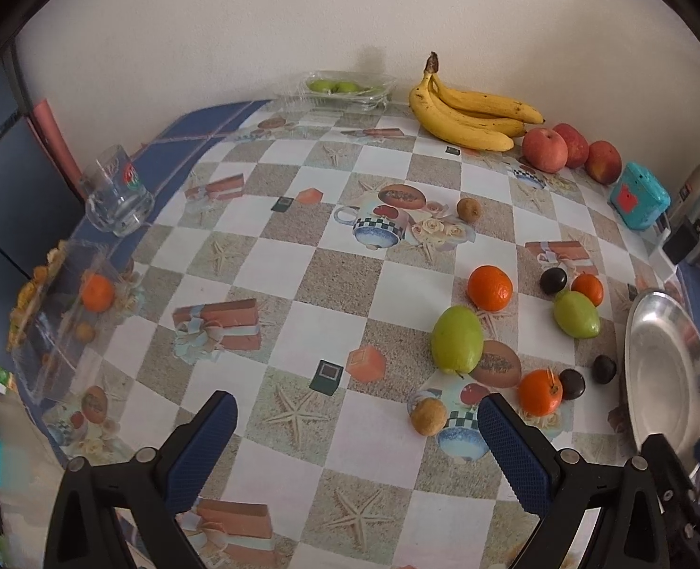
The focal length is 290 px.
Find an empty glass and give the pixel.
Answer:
(115, 193)

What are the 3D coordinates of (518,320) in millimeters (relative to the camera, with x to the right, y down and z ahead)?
(150, 30, 227)

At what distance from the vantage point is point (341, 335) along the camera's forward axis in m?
0.230

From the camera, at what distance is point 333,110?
451 mm

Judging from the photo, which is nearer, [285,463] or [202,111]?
[285,463]

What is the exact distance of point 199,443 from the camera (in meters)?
0.071

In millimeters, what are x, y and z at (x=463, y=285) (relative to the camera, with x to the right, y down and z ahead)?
(102, 0, 249)

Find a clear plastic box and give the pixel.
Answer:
(52, 316)

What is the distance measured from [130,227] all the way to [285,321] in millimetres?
297

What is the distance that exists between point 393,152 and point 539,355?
0.984 feet

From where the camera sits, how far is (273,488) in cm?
16.6

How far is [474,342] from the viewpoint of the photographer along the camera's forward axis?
0.606 ft

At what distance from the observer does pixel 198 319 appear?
24.4cm

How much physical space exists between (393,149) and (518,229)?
0.193 m

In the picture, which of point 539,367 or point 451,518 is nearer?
point 451,518

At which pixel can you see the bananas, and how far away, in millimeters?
(468,113), 382 millimeters

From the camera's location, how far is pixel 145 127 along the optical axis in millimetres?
614

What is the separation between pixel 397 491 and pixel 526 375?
13.9 cm

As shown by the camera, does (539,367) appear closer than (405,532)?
No

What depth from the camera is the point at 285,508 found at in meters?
0.157
